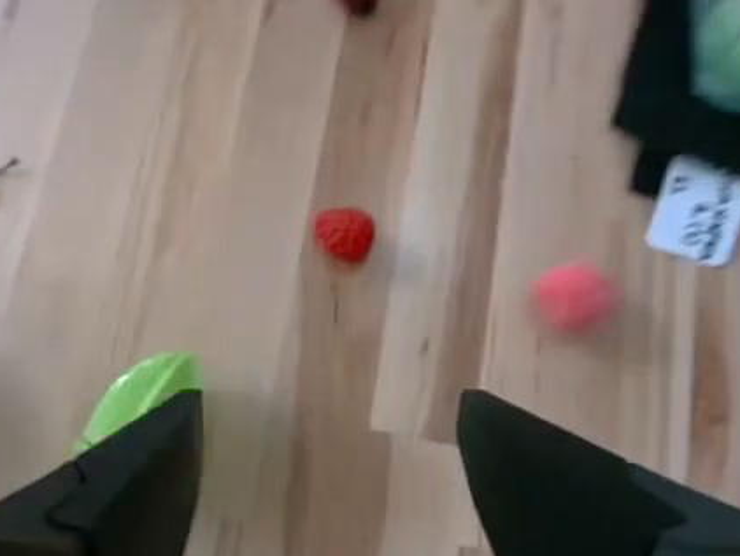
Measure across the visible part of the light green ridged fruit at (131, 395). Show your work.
True size ≈ 4.8 cm
Edge pixels: (91, 418), (197, 360)
Size in the image = sqrt((197 - 91)^2 + (418 - 360)^2) = 121 px
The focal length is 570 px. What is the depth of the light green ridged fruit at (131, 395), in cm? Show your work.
Depth = focal length * true size / size in the image = 570 * 4.8 / 121 = 22.6 cm
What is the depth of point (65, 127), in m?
0.290
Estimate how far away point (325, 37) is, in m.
0.292
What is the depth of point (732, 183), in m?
0.252
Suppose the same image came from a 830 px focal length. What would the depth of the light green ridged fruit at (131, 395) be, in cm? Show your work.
Depth = focal length * true size / size in the image = 830 * 4.8 / 121 = 32.9 cm
